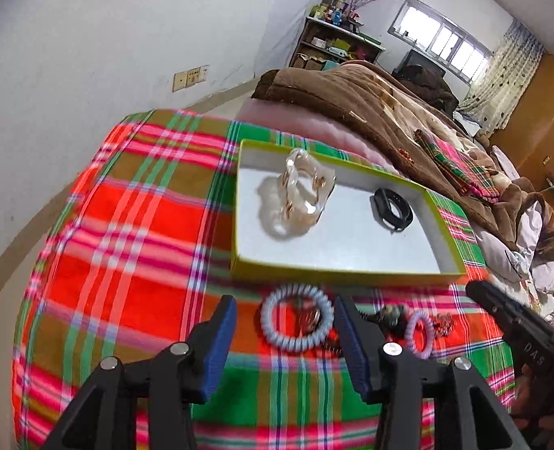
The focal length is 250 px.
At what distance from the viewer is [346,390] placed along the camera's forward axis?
155 millimetres

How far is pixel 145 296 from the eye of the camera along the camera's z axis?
0.508 feet

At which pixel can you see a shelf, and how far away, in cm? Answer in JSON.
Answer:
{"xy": [329, 44], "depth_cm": 182.9}

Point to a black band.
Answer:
[392, 211]

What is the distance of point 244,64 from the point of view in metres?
1.35

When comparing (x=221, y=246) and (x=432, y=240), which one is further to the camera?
(x=432, y=240)

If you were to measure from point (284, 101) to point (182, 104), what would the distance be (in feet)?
2.77

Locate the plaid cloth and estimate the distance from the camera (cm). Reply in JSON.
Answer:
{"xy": [127, 242], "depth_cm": 17.4}

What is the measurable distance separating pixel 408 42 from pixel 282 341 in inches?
110.69

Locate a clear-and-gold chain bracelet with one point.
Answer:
[300, 189]

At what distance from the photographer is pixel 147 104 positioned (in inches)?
33.24

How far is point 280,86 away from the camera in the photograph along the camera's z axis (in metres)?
0.46

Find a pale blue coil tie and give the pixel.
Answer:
(296, 316)

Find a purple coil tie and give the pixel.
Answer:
(420, 333)

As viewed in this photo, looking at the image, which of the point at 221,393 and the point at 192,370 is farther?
the point at 221,393

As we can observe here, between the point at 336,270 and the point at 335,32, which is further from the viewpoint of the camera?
the point at 335,32

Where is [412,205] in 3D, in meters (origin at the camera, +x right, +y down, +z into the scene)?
(0.207, -0.033, 0.341)

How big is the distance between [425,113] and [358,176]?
39.53 inches

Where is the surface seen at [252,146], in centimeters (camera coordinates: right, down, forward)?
(-2.7, -8.7, 26.5)

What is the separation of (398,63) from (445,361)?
2.69 meters

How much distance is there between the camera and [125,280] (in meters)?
0.15

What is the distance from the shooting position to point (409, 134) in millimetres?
721

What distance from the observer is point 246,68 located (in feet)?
4.59
